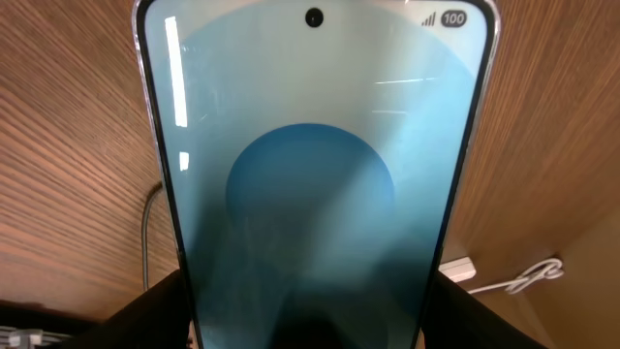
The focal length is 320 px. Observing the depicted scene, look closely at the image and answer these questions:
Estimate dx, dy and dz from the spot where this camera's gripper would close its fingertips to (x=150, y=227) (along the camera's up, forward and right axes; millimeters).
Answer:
(-8, 158, -128)

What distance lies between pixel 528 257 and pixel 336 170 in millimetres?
691

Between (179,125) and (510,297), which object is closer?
(179,125)

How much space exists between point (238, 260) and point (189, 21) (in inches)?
2.29

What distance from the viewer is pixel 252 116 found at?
0.068m

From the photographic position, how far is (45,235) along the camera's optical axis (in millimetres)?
232

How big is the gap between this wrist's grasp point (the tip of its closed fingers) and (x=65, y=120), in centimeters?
15.5

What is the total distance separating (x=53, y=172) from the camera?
18.6 centimetres

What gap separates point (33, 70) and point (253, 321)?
14.6cm

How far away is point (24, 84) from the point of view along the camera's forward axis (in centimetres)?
14.2

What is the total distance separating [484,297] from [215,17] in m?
0.971

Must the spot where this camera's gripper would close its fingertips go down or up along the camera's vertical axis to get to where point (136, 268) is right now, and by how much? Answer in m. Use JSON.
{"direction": "down", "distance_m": 0.056}

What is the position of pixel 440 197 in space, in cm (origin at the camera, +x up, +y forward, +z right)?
(-0.5, 7.5, 3.1)

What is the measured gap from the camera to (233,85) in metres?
0.066

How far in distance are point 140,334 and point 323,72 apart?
0.219 feet

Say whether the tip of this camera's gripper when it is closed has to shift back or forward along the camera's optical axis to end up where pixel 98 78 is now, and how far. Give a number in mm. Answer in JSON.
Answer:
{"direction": "forward", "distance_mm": 51}

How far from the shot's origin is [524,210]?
1.311 ft

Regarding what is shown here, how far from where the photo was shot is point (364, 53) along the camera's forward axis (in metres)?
0.063

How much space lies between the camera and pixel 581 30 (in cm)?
18.5

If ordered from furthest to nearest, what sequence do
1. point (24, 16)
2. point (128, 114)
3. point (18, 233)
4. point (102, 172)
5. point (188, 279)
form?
point (18, 233) > point (102, 172) > point (128, 114) > point (24, 16) > point (188, 279)

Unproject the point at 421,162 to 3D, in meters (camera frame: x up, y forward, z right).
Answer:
(0.003, 0.071, 0.025)

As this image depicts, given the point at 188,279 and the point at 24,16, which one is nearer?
the point at 188,279

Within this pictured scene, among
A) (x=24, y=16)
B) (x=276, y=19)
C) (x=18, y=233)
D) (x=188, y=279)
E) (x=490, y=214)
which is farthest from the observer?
(x=490, y=214)

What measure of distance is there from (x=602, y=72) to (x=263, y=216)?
272 mm

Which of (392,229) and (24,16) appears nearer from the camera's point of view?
(392,229)

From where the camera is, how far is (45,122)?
159mm

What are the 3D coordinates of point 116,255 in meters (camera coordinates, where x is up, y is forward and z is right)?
(-0.071, 0.276, -0.172)
